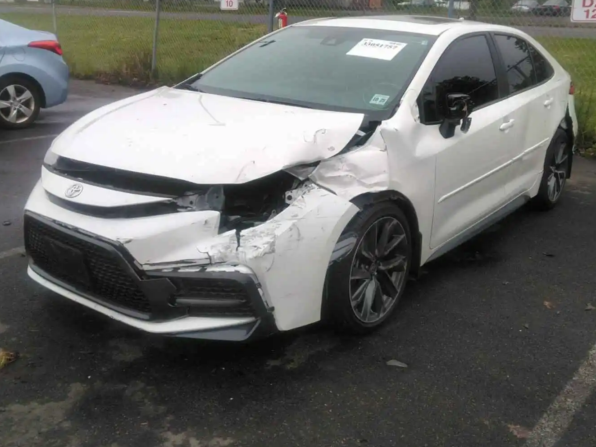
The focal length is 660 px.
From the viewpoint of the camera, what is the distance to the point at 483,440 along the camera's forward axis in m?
2.67

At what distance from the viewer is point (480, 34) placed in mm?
4432

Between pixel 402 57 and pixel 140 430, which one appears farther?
pixel 402 57

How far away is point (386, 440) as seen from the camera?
265 centimetres

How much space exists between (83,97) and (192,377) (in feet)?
27.2

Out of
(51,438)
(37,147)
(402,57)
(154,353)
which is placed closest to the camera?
(51,438)

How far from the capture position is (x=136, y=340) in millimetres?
3358

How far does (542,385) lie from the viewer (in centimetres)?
305

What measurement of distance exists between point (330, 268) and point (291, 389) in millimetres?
569

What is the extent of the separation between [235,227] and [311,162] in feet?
1.59

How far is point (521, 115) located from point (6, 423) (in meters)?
3.67

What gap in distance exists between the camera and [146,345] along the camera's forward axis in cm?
331

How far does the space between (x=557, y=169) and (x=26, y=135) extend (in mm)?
5827

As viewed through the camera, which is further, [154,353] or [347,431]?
[154,353]

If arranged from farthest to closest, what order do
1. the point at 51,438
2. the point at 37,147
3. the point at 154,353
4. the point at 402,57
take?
the point at 37,147
the point at 402,57
the point at 154,353
the point at 51,438

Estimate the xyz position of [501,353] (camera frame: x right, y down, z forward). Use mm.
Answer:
(1023, 652, 3319)

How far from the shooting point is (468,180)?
400 cm

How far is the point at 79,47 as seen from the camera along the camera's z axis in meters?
12.9

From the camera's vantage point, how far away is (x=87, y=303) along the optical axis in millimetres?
3074

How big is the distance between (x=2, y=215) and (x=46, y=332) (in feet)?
6.64

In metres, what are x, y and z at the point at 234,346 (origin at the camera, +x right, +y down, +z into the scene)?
(-0.31, 0.61, 3.30)

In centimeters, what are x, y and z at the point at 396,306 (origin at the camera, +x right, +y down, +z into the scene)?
(56, 47, 376)
